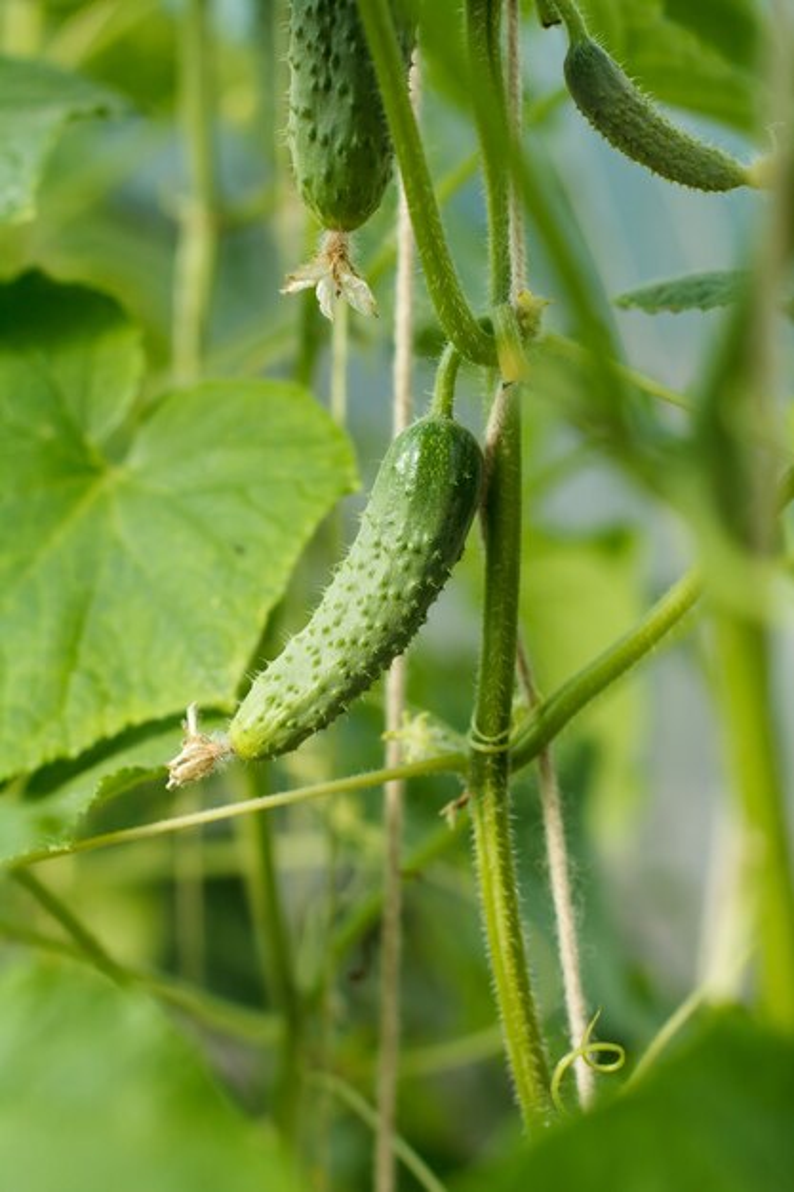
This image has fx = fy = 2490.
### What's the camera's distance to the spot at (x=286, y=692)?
About 612 millimeters.

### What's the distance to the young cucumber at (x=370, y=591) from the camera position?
About 607 millimeters.

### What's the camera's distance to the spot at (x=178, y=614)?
About 761 millimeters.

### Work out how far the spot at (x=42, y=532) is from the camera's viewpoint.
About 788 millimeters.

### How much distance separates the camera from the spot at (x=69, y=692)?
About 749 millimeters.

